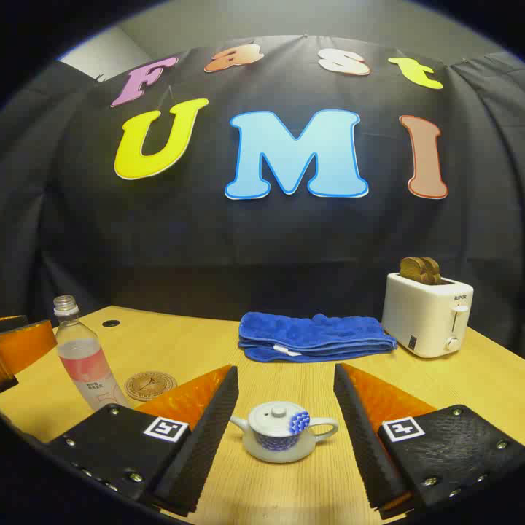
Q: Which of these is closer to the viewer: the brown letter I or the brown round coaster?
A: brown round coaster
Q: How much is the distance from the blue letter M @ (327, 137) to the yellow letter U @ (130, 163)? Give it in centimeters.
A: 64
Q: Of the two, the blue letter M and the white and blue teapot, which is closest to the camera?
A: white and blue teapot
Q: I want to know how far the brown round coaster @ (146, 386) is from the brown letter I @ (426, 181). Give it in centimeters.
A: 92
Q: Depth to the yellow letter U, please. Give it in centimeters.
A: 57
